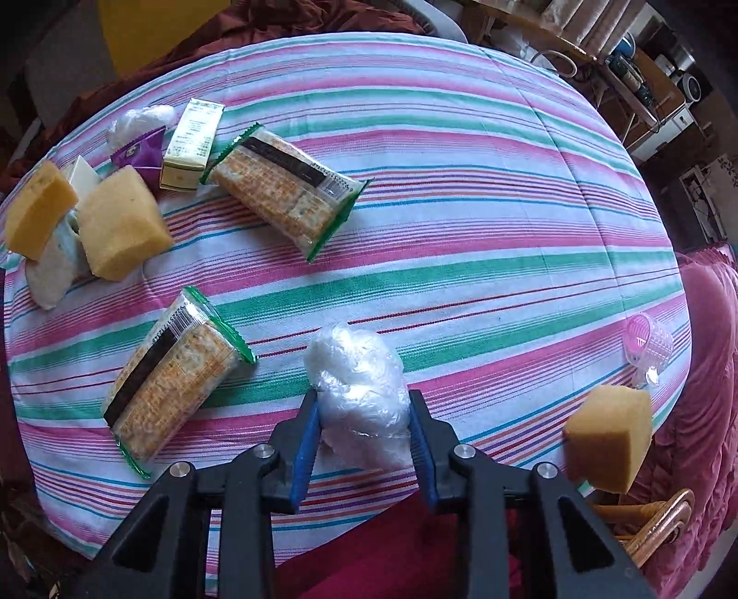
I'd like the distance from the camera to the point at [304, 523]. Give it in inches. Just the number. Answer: 5.3
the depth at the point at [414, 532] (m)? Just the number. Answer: 0.133
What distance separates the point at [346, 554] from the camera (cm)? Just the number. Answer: 12.6
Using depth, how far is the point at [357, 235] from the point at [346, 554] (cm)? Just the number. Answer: 19.5
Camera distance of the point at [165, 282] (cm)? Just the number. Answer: 15.0
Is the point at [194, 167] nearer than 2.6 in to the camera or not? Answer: no
